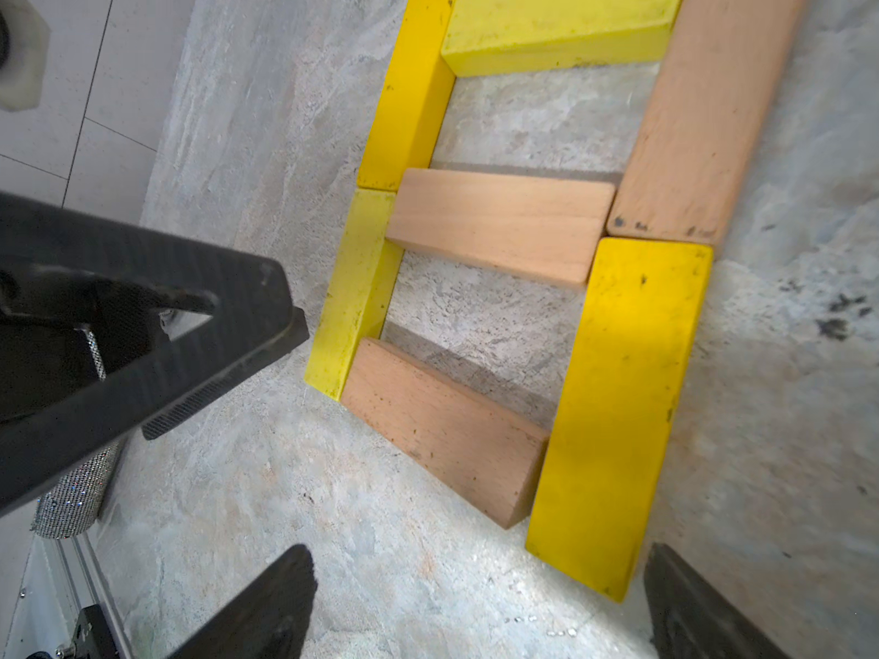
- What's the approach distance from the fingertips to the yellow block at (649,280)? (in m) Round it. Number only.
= 0.04
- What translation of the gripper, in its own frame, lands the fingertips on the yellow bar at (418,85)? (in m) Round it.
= left 0.03, then up 0.11, then forward 0.13
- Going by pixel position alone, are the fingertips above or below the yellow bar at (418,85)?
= below
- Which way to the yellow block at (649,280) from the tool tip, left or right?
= right
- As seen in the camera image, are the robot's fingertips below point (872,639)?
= no
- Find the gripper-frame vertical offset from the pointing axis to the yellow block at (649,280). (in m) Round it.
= up 0.06
